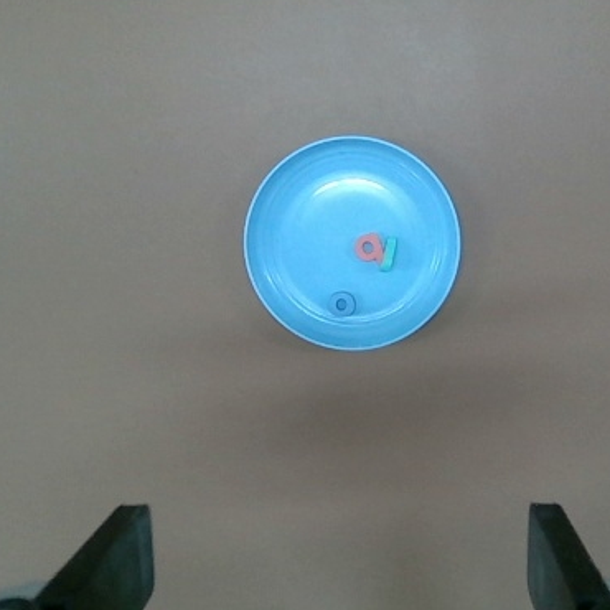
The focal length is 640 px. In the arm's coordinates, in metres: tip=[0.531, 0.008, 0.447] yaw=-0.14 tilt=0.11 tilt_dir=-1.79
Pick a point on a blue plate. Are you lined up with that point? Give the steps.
Blue plate: at (353, 236)
Spot straight below the gripper: (375, 248)
Error right in the picture ≈ -0.021 m
Error up in the picture ≈ 0.011 m
Picture right, in the arm's axes = (cos(yaw), sin(yaw)) = (cos(-0.14), sin(-0.14)) = (0.990, -0.140)
Picture up, in the arm's axes = (-sin(yaw), cos(yaw)) = (0.140, 0.990)
Move = error right × picture right + error up × picture up = -0.021 × (0.990, -0.140) + 0.011 × (0.140, 0.990) = (-0.019, 0.014) m
Goal = tip + move = (0.531, 0.008) + (-0.019, 0.014) = (0.512, 0.022) m
Length of the move = √((-0.019)² + 0.014²) = 0.024 m
Lined up (within 0.02 m)? 0.024 ≥ 0.02, so no
